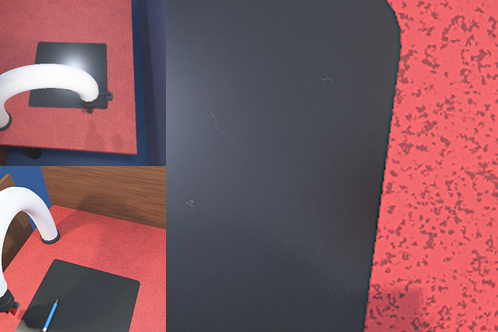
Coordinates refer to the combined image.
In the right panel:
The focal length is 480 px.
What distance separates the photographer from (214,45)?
5.02 inches

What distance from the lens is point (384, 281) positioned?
0.451ft

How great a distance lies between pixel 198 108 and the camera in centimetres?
13.2

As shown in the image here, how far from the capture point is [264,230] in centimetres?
13.8

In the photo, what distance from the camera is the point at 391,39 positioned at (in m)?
0.121

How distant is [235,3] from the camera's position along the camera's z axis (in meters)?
0.124
